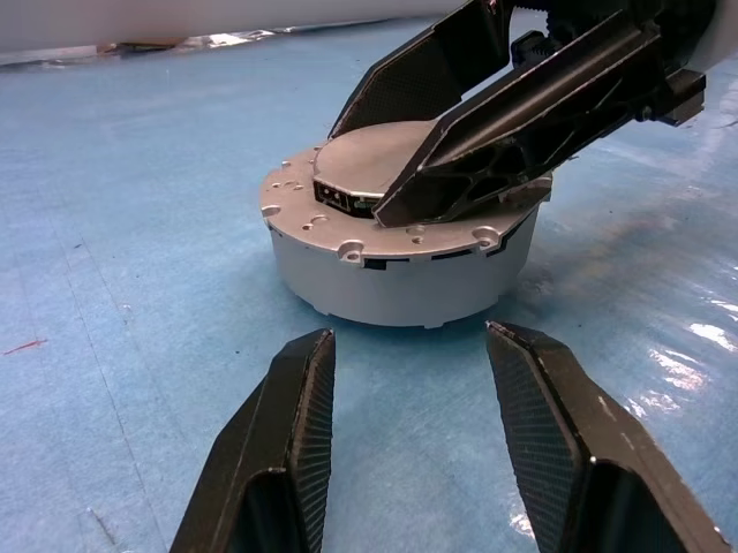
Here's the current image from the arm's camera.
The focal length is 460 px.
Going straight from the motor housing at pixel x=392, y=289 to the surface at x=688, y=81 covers 10 centimetres.
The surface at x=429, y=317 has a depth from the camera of 13 centimetres.
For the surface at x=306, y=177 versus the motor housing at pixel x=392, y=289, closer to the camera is the motor housing at pixel x=392, y=289.
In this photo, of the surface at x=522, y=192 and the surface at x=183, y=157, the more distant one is the surface at x=183, y=157.
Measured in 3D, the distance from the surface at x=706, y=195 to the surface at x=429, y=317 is 20 centimetres.
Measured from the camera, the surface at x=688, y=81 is 12 centimetres away.
